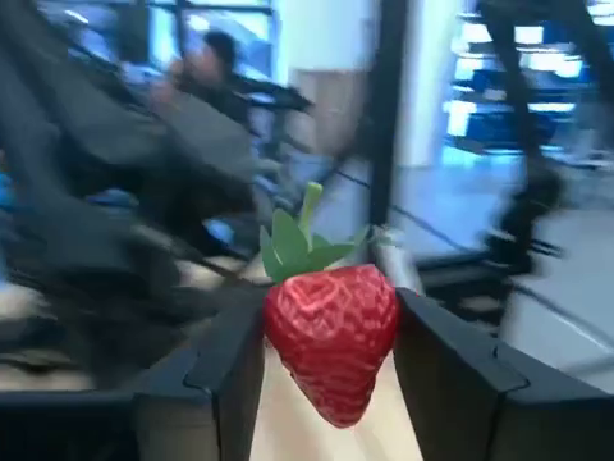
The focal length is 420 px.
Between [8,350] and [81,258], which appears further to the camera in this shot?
[8,350]

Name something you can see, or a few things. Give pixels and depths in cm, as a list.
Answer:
- red strawberry [330,336]: 8.5 cm

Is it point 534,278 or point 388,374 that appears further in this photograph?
point 534,278

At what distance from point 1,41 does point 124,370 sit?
0.926 ft

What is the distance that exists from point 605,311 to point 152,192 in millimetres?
2308

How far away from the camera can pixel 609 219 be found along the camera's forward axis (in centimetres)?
313.0

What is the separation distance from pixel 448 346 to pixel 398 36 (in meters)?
0.416

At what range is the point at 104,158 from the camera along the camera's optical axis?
298mm

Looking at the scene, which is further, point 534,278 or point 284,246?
point 534,278

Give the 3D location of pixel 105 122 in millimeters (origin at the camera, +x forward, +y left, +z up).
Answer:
(322, 159, 85)

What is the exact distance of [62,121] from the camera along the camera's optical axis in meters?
0.312

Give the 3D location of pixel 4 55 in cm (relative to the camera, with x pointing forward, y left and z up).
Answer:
(32.4, 24.3, 14.0)

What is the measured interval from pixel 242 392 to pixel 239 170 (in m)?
0.232

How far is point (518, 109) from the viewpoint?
1.886 ft

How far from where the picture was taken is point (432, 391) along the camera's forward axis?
0.258 feet

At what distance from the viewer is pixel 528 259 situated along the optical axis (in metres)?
0.606

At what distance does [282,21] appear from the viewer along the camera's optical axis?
3848 mm

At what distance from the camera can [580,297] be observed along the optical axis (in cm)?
209.8
